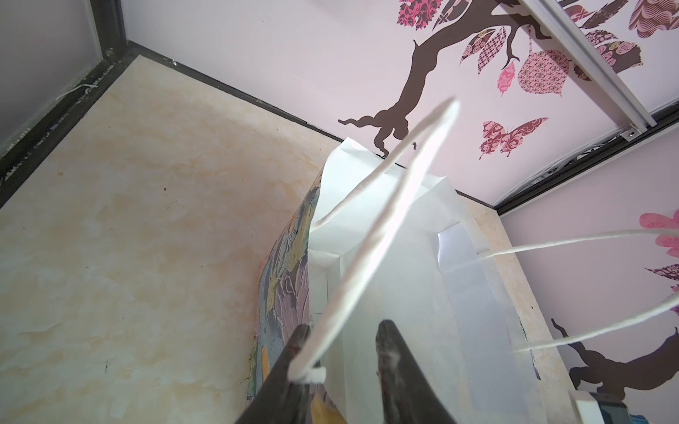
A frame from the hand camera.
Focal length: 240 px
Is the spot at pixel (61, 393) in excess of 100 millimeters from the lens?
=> yep
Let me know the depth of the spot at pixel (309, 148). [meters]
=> 0.54 meters
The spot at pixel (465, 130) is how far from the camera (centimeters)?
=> 67 centimeters
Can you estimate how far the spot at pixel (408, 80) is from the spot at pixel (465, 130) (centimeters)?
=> 24 centimeters
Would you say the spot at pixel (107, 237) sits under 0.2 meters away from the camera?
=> nope
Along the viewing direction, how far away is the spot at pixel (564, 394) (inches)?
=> 23 inches
